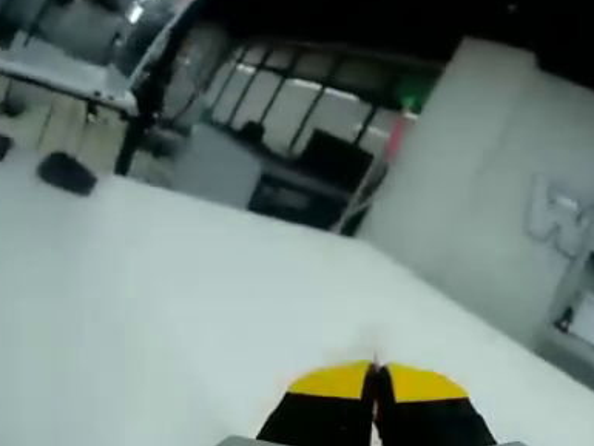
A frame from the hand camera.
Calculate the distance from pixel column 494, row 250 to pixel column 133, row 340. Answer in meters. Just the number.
2.490

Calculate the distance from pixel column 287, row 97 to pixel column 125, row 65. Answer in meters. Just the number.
4.033

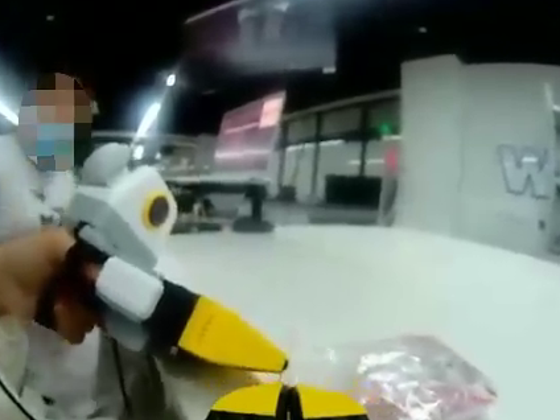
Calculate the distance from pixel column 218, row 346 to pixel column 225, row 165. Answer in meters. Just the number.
0.811

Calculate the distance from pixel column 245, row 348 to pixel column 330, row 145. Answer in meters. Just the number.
4.332

